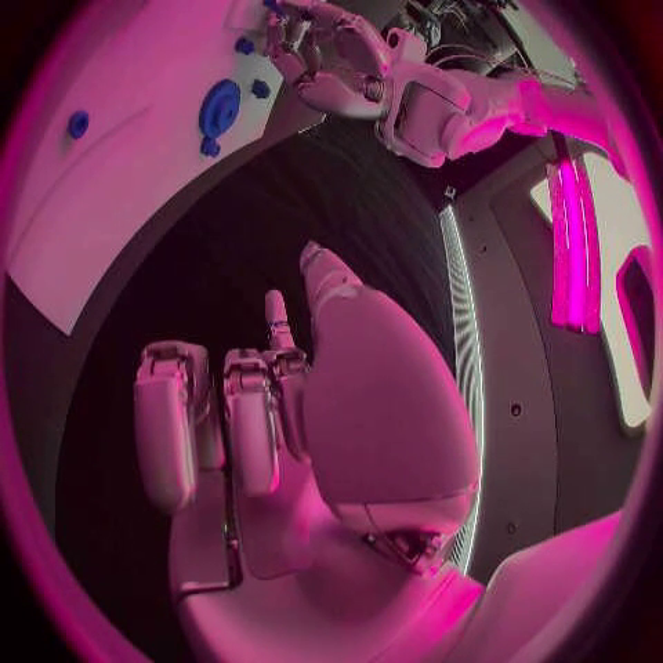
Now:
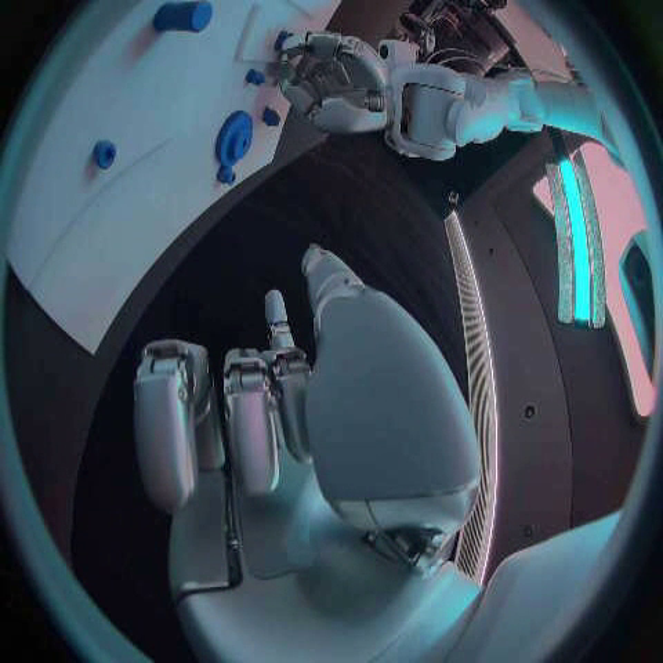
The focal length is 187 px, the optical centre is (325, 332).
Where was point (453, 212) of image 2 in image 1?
[449, 206]
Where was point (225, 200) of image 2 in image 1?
[210, 175]
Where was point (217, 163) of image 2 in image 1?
[201, 134]
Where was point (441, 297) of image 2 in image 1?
[432, 291]
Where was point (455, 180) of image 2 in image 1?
[452, 174]
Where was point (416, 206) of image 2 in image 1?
[412, 198]
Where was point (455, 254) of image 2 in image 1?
[448, 250]
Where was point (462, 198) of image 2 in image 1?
[458, 193]
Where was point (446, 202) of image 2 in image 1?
[443, 196]
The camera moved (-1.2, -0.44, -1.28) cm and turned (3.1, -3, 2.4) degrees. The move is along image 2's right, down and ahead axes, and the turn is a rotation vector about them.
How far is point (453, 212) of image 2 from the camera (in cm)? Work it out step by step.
In image 1: (449, 206)
Lens distortion: too large to triangulate
Depth by eye ≈ 202.7 cm
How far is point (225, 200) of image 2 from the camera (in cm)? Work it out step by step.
In image 1: (210, 175)
Lens distortion: too large to triangulate
Depth by eye ≈ 27.0 cm
